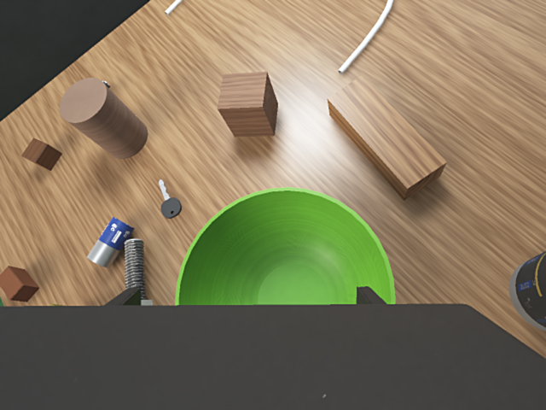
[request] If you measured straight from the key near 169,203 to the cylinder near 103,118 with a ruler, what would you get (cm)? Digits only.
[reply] 11.2
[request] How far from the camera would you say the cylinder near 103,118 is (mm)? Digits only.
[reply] 392
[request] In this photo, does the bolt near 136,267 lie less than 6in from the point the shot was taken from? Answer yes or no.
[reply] no
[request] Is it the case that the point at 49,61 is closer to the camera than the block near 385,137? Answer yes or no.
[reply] no
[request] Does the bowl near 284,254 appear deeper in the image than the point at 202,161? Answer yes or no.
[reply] no
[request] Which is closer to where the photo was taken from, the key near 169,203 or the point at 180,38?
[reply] key near 169,203
